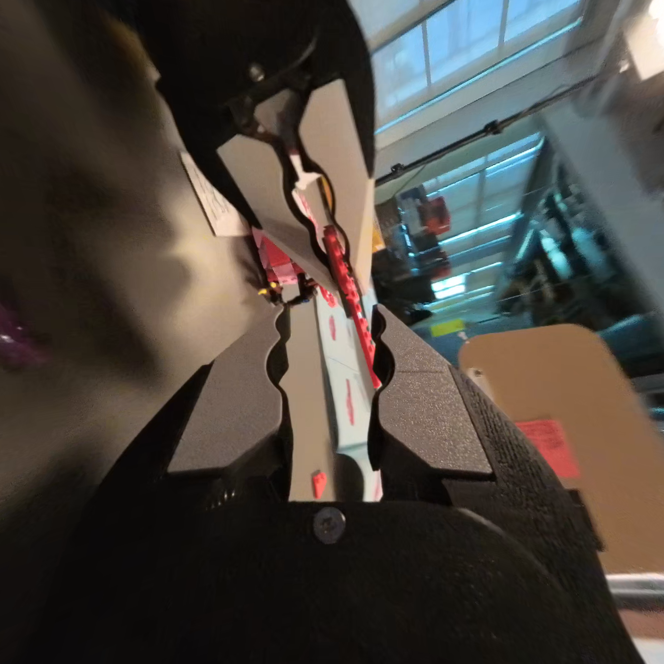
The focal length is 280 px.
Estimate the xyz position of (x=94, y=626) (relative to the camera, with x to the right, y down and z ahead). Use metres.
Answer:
(-0.034, 0.042, 0.040)

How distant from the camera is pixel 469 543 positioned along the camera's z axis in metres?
0.048

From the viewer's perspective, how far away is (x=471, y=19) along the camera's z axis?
2.455 meters

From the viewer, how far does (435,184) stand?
13.510 ft

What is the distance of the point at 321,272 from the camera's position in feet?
0.521

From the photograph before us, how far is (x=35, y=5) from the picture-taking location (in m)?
0.123

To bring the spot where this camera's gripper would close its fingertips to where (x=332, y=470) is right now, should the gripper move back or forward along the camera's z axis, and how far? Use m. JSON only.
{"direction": "forward", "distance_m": 0.105}

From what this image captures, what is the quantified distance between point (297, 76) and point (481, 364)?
482 millimetres

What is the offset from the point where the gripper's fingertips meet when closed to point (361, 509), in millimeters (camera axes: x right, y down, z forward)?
(6, 47, -101)

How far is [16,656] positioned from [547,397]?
0.564 m

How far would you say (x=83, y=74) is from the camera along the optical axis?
136 mm

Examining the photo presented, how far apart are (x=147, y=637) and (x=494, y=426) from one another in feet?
0.256

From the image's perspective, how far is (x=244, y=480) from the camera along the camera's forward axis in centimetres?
6.5

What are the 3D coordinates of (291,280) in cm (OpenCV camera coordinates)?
(-3.6, -4.5, 24.6)

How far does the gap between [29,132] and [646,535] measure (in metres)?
0.661

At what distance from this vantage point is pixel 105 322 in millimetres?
113

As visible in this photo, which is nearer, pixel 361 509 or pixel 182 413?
pixel 361 509

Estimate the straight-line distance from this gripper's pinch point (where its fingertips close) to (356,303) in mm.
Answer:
14

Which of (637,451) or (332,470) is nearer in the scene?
(332,470)

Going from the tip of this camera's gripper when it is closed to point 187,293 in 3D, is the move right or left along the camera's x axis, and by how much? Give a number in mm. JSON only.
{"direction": "left", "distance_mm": 81}

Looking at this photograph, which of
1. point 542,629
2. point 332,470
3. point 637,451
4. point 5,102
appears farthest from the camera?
point 637,451

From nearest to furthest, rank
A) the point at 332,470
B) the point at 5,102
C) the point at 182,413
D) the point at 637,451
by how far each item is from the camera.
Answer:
1. the point at 182,413
2. the point at 5,102
3. the point at 332,470
4. the point at 637,451

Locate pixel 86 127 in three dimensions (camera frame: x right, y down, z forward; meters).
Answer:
(-0.114, -0.095, 0.130)

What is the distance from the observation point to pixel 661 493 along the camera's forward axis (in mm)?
369

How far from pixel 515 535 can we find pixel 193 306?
164 mm

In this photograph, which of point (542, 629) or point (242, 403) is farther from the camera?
point (242, 403)

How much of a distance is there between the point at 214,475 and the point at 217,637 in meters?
0.028
